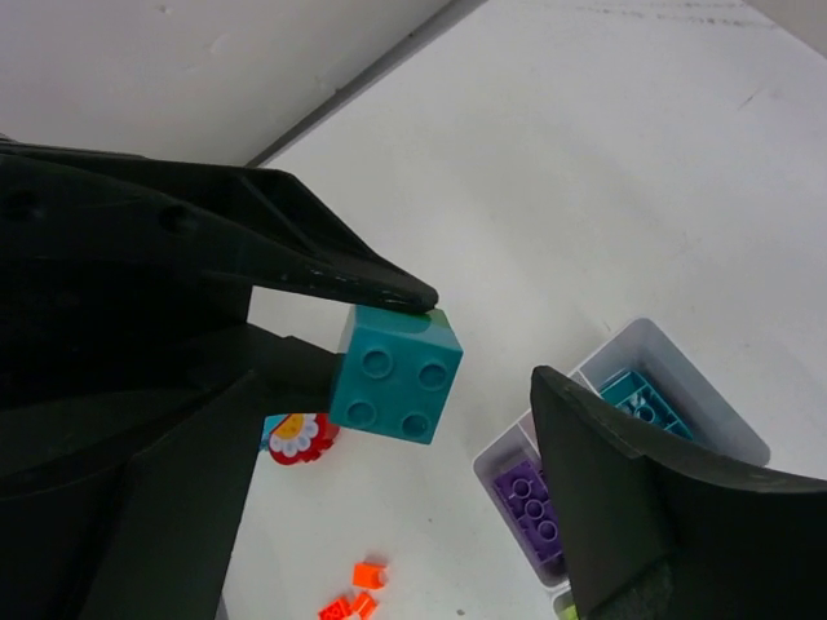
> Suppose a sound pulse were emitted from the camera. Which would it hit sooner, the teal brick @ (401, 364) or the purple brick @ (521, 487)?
the teal brick
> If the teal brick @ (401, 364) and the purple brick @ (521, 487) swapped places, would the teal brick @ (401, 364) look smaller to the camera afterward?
yes
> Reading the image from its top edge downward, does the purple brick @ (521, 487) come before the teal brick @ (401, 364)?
no
